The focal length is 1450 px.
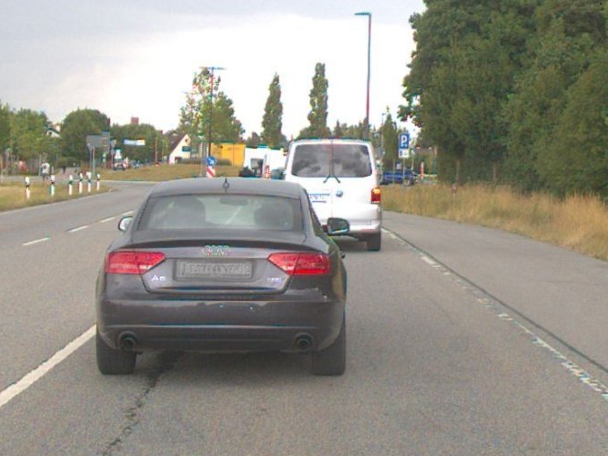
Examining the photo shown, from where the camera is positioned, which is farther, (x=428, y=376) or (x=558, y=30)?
(x=558, y=30)

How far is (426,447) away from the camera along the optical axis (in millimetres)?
7987

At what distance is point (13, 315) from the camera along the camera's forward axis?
15101 millimetres

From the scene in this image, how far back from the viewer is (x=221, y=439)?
8.32 metres

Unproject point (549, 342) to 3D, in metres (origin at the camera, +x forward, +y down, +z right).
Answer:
(12.89, 0.97, 2.18)

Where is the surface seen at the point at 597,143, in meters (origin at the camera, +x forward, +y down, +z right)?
(44.27, -2.45, 8.99)

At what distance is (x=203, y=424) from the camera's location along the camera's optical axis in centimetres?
879

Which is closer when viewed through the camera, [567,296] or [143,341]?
[143,341]

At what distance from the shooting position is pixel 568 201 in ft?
134

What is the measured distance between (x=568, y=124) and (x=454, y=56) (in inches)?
1016

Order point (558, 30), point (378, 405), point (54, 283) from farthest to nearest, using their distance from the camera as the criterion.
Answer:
point (558, 30) → point (54, 283) → point (378, 405)

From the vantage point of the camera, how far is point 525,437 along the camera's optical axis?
8.34 metres

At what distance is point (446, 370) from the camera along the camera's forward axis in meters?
11.0

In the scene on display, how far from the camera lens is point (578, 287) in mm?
19554

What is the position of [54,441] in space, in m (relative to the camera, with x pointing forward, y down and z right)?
(8.13, 1.12, -1.38)

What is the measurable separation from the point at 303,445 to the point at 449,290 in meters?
10.2

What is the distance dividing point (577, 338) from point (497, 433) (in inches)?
196

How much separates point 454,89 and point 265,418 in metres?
62.1

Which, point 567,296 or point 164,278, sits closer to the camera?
point 164,278

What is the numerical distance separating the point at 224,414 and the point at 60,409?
1.04 m

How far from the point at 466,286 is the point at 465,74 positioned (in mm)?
46939

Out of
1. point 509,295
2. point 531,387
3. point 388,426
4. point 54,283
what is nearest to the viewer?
point 388,426

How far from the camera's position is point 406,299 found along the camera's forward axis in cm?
1695
